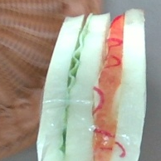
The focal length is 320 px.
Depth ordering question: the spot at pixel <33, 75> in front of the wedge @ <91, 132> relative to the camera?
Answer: no
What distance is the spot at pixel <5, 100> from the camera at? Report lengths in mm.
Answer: Looks like 346 millimeters.
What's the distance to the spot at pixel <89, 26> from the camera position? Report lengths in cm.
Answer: About 19.0 centimeters.
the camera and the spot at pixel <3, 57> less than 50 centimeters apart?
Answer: yes
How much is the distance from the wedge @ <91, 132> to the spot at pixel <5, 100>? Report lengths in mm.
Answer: I get 216 millimeters.
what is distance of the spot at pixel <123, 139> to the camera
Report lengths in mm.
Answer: The depth is 146 millimeters.
